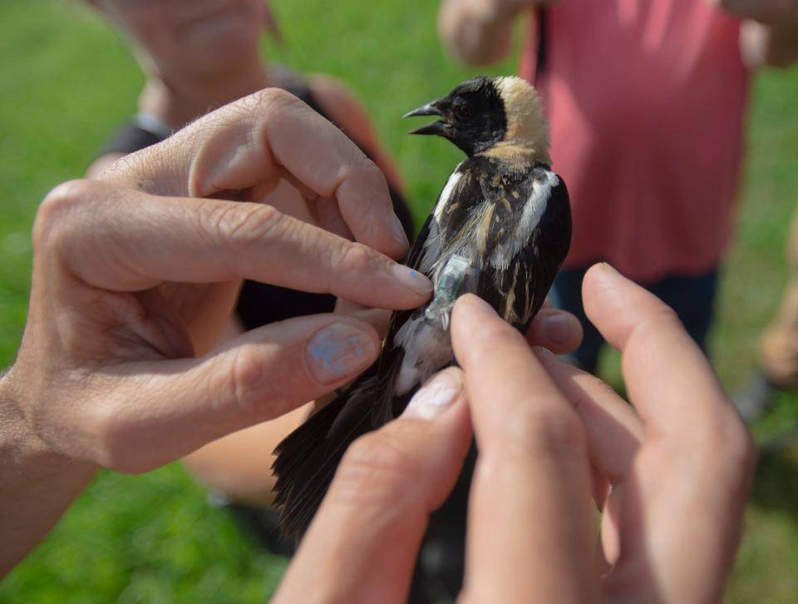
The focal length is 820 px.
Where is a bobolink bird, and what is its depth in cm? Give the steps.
Pixel: (460, 256)
Edge pixels: (293, 532), (536, 93)
Apparent size = √((536 − 293)² + (532 − 93)²) = 502 px
True size ≈ 14.5 cm
Distance = focal length × true size / apparent size = 820 × 14.5 / 502 = 23.7 cm
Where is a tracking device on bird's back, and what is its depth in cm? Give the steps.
Pixel: (447, 289)
Edge pixels: (434, 319), (460, 255)
Apparent size = √((460 − 434)² + (319 − 255)²) = 69 px
True size ≈ 1.9 cm
Distance = focal length × true size / apparent size = 820 × 1.9 / 69 = 22.6 cm
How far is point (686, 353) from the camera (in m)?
0.181
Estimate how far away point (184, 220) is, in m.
0.193
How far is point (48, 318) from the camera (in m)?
0.201
